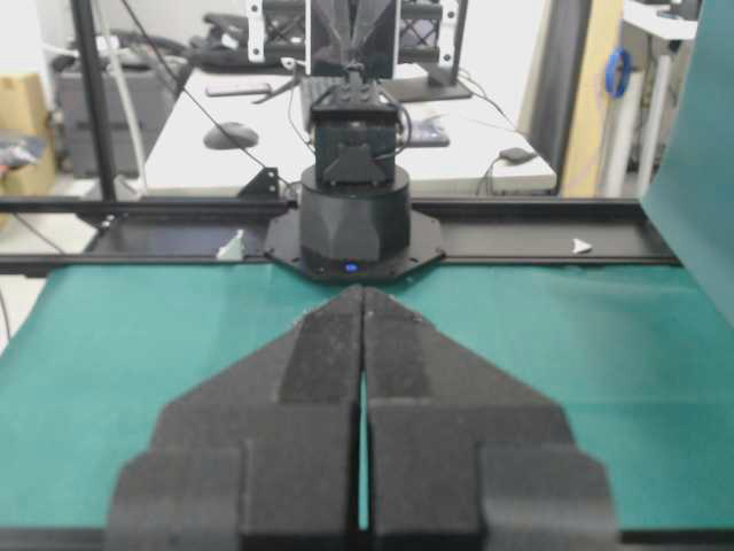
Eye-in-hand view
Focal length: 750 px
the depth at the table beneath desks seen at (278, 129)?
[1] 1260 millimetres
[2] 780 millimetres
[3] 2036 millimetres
1
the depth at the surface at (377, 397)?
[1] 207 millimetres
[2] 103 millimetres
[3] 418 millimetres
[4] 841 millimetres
2
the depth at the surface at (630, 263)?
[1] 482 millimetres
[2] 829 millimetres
2
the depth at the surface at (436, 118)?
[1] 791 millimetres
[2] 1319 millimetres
2
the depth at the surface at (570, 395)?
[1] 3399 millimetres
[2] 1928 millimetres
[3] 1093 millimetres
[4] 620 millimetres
4
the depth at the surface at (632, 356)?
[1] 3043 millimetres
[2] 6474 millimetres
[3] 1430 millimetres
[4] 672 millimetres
4
